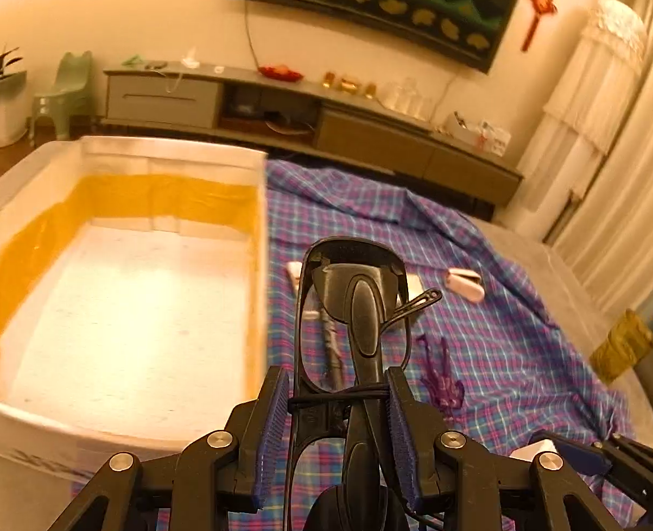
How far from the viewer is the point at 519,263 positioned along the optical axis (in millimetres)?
605

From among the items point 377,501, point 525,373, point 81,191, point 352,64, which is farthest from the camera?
point 352,64

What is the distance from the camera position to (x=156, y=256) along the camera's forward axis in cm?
34.0

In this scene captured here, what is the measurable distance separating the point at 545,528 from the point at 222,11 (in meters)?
1.952

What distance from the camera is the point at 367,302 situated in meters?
0.125

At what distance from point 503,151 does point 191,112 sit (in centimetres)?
176.7

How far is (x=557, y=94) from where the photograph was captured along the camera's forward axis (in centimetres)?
137.0

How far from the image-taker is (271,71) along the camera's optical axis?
4.779ft

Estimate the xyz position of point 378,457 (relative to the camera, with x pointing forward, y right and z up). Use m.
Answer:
(0.089, 0.016, -0.058)

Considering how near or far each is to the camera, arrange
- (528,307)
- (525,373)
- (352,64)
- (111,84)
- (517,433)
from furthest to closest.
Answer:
(352,64), (111,84), (528,307), (525,373), (517,433)

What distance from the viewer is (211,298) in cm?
32.0

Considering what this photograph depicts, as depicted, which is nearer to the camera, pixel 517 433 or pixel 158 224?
pixel 517 433

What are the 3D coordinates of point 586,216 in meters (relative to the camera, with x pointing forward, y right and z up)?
(1.508, 1.508, 0.319)

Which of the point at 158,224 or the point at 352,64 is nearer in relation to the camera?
the point at 158,224

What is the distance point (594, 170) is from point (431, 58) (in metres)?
1.120

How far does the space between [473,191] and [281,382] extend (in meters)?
1.819

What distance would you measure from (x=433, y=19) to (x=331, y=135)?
33.03 inches

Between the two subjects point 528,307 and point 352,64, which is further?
point 352,64

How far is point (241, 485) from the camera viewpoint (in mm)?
58

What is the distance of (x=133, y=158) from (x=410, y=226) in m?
0.424

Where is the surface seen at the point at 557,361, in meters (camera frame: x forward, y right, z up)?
(0.352, 0.305, -0.121)

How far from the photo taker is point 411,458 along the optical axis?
2.58 inches

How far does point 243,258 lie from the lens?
14.82 inches
